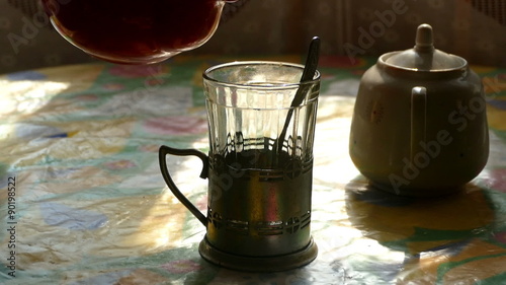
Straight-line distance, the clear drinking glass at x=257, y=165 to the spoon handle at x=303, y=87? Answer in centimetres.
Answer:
As the crow flies, the clear drinking glass at x=257, y=165 to the spoon handle at x=303, y=87 is 6 centimeters.
